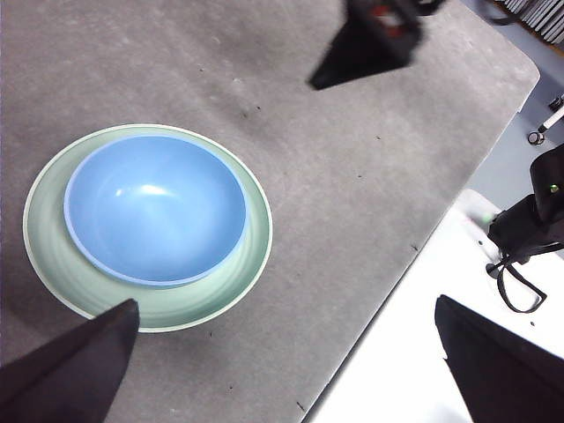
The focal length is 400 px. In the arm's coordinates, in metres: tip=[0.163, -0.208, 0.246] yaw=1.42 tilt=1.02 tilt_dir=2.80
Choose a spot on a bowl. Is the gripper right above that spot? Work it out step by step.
Bowl: pixel (154, 206)
Where the gripper would land: below the picture
Error right in the picture ≈ -0.067 m
Error up in the picture ≈ 0.173 m
Picture right, in the arm's axes = (cos(yaw), sin(yaw)) = (cos(1.42), sin(1.42)) = (0.150, 0.989)
Picture up, in the arm's axes = (-sin(yaw), cos(yaw)) = (-0.989, 0.150)
Move = error right · picture right + error up · picture up = -0.067 · (0.150, 0.989) + 0.173 · (-0.989, 0.150) = (-0.181, -0.040) m
Target = tip + move = (0.163, -0.208) + (-0.181, -0.040) = (-0.018, -0.248) m
Length of the move = √((-0.181)² + (-0.040)²) = 0.185 m
Lined up (within 0.02 m)? 0.185 ≥ 0.02, so no
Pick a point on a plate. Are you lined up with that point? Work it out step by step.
Plate: pixel (250, 238)
Where the gripper would land: below the picture
Error right in the picture ≈ 0.024 m
Error up in the picture ≈ 0.154 m
Picture right, in the arm's axes = (cos(yaw), sin(yaw)) = (cos(1.42), sin(1.42)) = (0.150, 0.989)
Picture up, in the arm's axes = (-sin(yaw), cos(yaw)) = (-0.989, 0.150)
Move = error right · picture right + error up · picture up = 0.024 · (0.150, 0.989) + 0.154 · (-0.989, 0.150) = (-0.149, 0.047) m
Target = tip + move = (0.163, -0.208) + (-0.149, 0.047) = (0.014, -0.161) m
Length of the move = √((-0.149)² + 0.047²) = 0.156 m
Lined up (within 0.02 m)? 0.156 ≥ 0.02, so no
